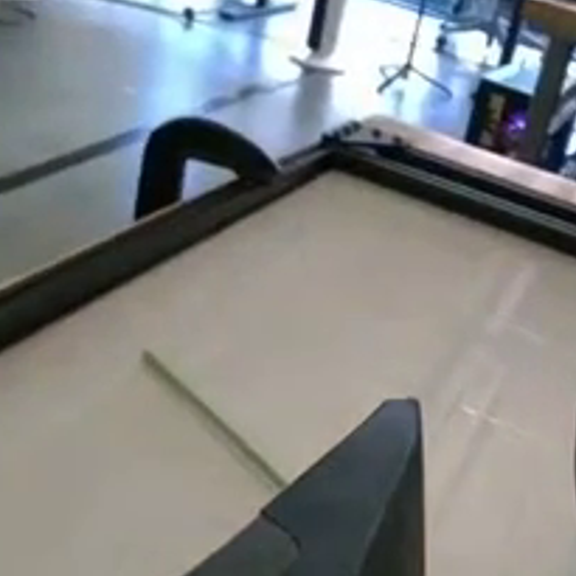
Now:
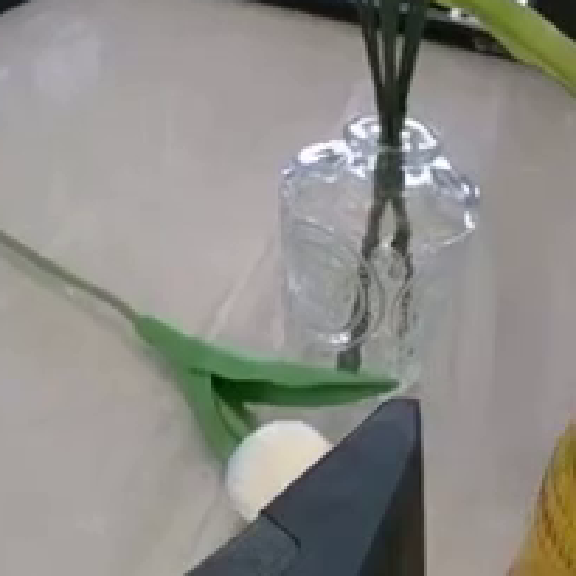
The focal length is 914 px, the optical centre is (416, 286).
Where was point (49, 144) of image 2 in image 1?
[297, 360]
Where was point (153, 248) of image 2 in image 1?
hidden
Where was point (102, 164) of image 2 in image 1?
[344, 387]
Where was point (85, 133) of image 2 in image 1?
[328, 350]
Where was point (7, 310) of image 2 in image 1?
hidden
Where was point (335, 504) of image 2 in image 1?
on the gripper
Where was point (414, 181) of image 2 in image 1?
out of view
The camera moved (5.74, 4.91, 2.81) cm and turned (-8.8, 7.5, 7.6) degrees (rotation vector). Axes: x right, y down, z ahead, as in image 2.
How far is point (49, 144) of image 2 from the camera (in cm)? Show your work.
Same point in image 1: (297, 360)
Lens distortion: small
With the camera's turn undone = (297, 360) rotated by (8.8, -7.5, -7.6) degrees = (175, 243)
Disparity in x = 175 − 49 = 126 px
Pixels from centre = 175 − 416 = -241 px
Depth = (focal length × move right − pixels from centre × move ahead) / disparity = (914 × 5.74 − (-241) × 2.81) / 126 = (5246.36 − (-677.21)) / 126 = 5923.57 / 126 = 47.0 cm
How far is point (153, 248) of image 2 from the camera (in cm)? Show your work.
Same point in image 1: hidden, so can't triangulate
Estimated depth ≈ 40.4 cm
